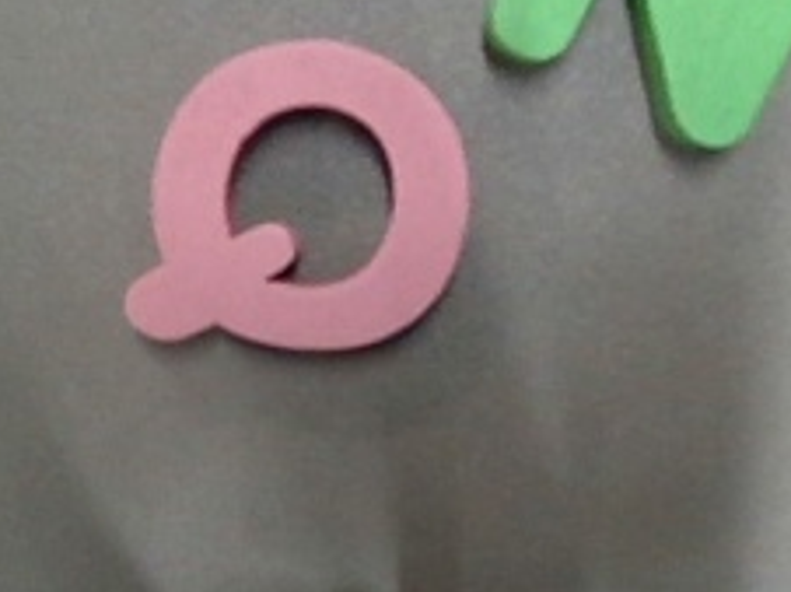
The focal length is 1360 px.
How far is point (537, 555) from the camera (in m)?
0.15
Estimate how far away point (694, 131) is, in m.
0.14
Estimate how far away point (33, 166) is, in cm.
14.7
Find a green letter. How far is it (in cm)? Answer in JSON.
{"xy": [715, 22], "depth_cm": 13.8}
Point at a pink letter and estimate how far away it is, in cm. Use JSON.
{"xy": [218, 278], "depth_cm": 14.1}
